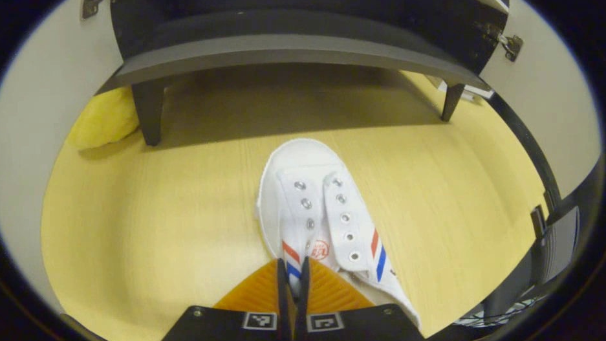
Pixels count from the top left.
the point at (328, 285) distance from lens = 87 mm
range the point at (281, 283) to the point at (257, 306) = 22 mm
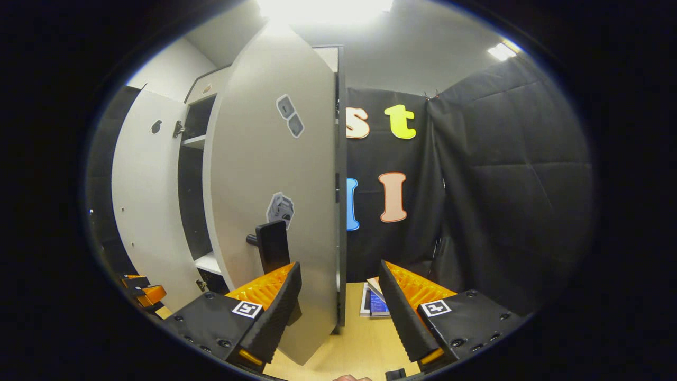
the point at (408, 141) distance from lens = 878 mm
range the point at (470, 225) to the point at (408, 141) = 621 mm
